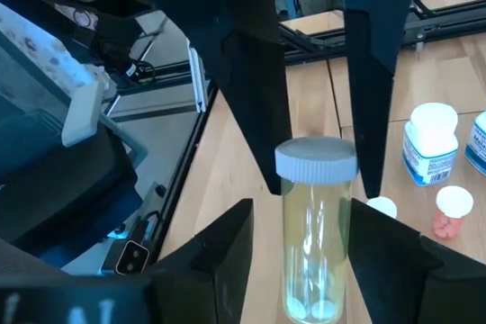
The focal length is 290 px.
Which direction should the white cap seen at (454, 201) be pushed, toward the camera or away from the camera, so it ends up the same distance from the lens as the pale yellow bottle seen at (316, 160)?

toward the camera

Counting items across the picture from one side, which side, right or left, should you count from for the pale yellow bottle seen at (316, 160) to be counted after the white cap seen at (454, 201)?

right

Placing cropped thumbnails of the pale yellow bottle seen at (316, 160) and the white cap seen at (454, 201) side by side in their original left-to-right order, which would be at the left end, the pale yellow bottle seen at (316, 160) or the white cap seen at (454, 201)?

the pale yellow bottle

